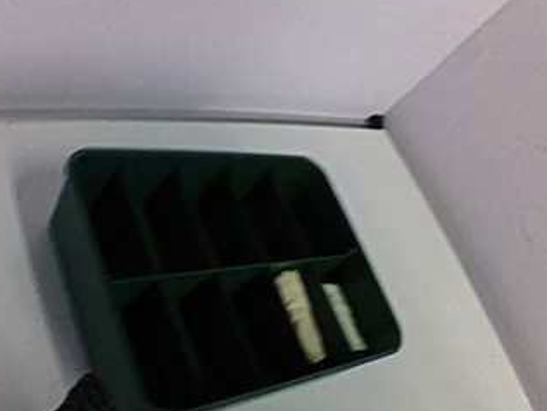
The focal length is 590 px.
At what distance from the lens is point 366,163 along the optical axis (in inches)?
35.70

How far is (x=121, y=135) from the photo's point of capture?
0.641 metres

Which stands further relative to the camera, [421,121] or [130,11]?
[421,121]

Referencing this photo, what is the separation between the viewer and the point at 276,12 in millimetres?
658

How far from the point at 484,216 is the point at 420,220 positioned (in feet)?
0.372

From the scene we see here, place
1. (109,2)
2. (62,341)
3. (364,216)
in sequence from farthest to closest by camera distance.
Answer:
(364,216)
(109,2)
(62,341)

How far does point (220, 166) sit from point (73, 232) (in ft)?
0.596

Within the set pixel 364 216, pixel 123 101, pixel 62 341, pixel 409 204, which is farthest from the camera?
pixel 409 204

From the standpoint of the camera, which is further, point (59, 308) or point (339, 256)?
point (339, 256)

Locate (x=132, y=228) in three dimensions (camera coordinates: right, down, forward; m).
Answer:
(-0.123, 0.019, 0.501)

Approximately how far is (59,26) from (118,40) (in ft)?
0.241

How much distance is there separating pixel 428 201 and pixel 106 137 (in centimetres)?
58.6

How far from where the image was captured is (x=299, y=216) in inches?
26.41

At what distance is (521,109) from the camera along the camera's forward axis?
85.9cm

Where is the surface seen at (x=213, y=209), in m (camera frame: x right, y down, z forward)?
(-0.062, 0.004, 0.606)

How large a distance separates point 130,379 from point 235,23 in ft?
1.343

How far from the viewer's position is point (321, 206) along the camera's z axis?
0.655 metres

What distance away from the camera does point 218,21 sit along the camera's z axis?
24.60 inches

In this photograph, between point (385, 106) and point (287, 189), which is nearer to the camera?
point (287, 189)

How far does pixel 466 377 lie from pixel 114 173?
53.9 centimetres

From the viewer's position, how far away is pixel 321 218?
0.654m

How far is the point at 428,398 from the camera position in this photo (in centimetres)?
68.3

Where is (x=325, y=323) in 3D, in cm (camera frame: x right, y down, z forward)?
(5.2, 11.8, 57.8)
